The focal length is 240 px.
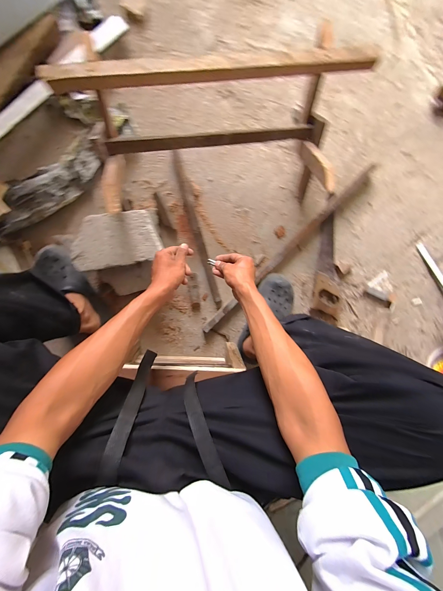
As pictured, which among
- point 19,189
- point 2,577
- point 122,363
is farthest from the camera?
point 19,189

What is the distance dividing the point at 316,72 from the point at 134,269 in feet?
2.01

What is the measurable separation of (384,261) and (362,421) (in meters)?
0.64

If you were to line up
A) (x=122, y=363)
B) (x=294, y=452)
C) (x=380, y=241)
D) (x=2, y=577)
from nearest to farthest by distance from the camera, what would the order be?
(x=2, y=577) < (x=294, y=452) < (x=122, y=363) < (x=380, y=241)

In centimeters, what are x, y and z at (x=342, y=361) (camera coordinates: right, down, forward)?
(20.3, 11.0, 40.3)

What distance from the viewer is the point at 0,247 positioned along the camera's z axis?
656mm

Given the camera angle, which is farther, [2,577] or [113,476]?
[113,476]

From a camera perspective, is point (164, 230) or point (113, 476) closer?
point (113, 476)

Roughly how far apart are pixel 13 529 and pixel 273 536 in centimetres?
23.3

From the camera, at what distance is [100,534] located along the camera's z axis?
222mm

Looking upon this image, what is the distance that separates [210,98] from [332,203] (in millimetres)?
456

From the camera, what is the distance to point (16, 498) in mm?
198

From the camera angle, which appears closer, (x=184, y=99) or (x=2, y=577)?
(x=2, y=577)

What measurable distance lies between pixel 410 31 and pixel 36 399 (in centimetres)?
127.5

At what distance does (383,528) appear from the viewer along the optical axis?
20.1 cm

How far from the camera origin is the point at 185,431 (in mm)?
369

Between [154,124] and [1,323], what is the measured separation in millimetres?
607

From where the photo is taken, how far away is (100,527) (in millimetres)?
228

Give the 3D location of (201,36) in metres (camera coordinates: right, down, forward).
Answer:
(-0.053, -0.693, 0.647)

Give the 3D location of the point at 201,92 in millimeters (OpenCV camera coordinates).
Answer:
(-54, -564, 670)

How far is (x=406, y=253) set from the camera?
0.78 meters

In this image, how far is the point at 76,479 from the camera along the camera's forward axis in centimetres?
30.9

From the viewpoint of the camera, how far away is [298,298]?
29.96 inches
